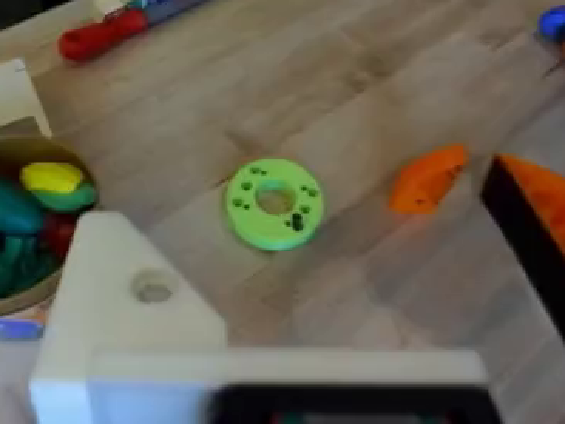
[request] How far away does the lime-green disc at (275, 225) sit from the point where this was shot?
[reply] ~49.1 cm.
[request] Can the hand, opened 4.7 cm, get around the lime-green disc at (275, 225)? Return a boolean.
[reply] False
